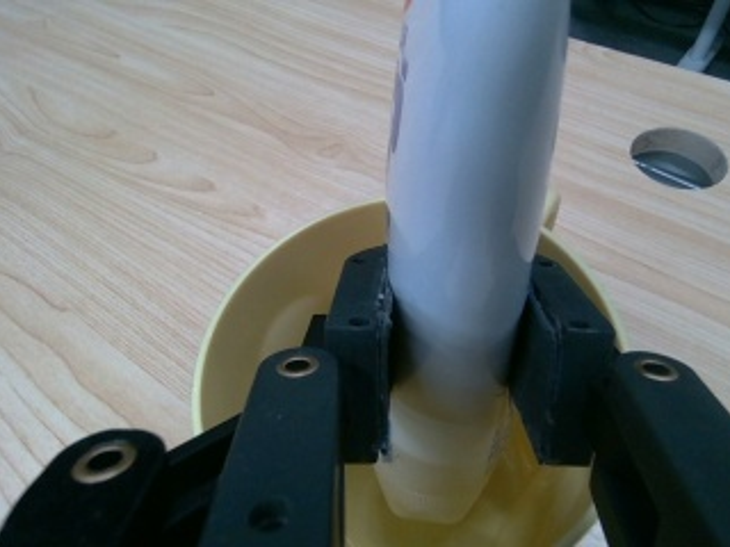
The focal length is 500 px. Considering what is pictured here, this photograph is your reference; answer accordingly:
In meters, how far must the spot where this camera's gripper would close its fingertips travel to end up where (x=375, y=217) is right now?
0.03

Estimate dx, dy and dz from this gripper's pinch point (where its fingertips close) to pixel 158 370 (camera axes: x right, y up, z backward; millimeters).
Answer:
(-106, -35, -108)

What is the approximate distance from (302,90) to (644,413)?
31.1 cm

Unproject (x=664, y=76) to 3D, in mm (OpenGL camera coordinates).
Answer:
(190, 125, -296)

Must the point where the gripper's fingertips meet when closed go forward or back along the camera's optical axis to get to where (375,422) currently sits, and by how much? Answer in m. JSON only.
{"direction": "back", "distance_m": 0.031}

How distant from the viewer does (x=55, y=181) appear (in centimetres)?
30.2

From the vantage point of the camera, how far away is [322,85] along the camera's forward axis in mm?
329

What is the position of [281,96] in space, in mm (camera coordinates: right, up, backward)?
(-53, 115, -326)

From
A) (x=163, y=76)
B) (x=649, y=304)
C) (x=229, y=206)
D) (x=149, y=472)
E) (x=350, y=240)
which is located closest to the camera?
(x=149, y=472)

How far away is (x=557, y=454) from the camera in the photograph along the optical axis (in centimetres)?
7.8

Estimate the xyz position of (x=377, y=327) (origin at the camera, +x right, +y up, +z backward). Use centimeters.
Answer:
(0.2, -0.8, -7.7)

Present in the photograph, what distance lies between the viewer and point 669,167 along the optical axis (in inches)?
10.54

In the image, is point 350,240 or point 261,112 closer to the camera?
point 350,240

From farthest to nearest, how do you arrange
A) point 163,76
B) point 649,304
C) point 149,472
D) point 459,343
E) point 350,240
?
point 163,76 > point 649,304 > point 350,240 > point 459,343 > point 149,472

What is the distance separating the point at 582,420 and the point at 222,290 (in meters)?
0.19

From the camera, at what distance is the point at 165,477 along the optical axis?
63mm

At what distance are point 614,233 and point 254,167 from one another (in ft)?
0.65

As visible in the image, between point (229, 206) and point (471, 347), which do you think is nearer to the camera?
point (471, 347)

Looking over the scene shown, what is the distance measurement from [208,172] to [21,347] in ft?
0.41

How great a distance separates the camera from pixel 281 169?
28.5 cm

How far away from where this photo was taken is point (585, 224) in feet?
0.78

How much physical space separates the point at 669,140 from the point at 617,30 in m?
1.43

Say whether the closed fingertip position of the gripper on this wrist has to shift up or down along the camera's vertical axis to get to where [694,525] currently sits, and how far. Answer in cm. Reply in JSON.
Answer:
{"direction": "down", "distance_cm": 1.9}

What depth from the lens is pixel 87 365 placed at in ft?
0.74

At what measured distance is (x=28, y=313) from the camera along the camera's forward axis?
9.73 inches

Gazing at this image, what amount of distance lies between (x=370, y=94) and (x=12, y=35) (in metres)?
0.31

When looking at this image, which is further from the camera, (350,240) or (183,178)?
(183,178)
